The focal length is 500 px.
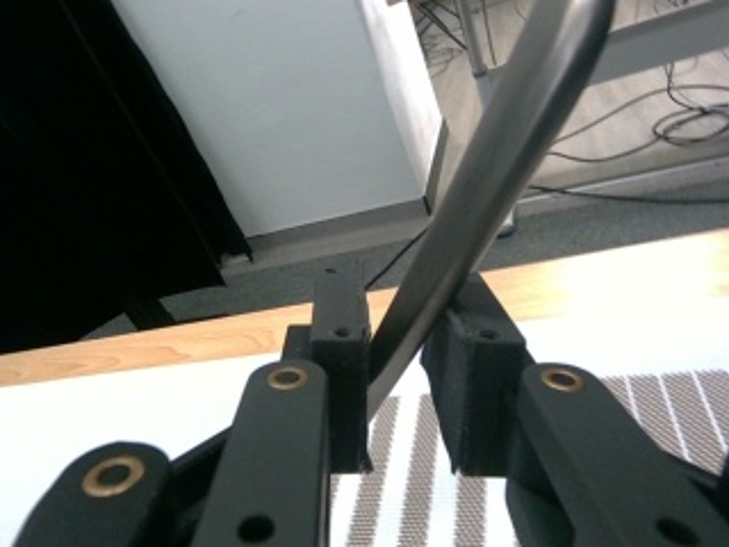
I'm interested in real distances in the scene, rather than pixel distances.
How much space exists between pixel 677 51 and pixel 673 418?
1.609 meters

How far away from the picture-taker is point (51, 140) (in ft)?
4.220

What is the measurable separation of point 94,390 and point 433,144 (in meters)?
1.875

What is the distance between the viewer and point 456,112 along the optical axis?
8.445 feet

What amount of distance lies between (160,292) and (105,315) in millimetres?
217

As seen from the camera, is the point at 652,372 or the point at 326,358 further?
the point at 652,372

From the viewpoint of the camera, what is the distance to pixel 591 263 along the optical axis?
324 mm

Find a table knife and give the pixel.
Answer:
(486, 194)

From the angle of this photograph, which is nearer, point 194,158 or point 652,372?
point 652,372

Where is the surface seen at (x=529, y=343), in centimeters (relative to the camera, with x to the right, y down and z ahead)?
(8.6, 3.6, 26.1)

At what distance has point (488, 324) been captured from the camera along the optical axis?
81mm

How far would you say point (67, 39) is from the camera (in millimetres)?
1139

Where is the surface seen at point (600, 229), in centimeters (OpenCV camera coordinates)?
(66.0, -12.4, 139.9)

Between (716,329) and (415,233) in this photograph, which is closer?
(716,329)

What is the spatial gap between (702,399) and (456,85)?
3.023m

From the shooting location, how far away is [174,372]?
0.362 meters

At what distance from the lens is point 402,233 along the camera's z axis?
1789 mm

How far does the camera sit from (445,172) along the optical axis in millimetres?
2058
